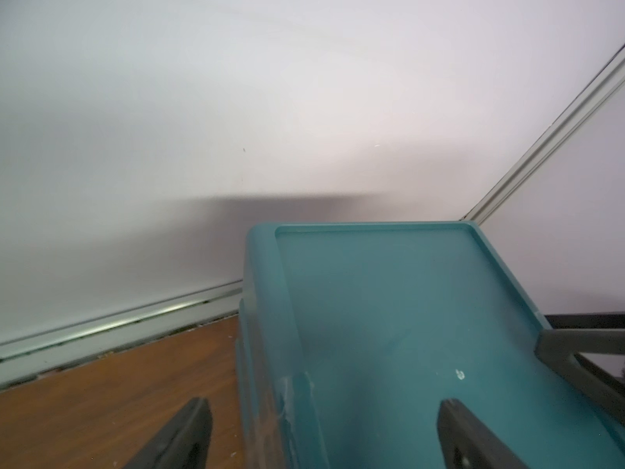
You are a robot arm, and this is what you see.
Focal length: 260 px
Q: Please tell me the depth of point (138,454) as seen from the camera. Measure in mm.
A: roughly 69 millimetres
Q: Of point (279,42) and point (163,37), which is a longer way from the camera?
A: point (279,42)
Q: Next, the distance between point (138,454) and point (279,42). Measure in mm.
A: roughly 211 millimetres
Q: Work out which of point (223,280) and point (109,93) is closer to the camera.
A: point (109,93)
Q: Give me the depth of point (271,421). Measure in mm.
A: roughly 100 millimetres
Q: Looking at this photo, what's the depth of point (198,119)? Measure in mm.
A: roughly 200 millimetres
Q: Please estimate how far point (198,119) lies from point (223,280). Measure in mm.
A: roughly 207 millimetres
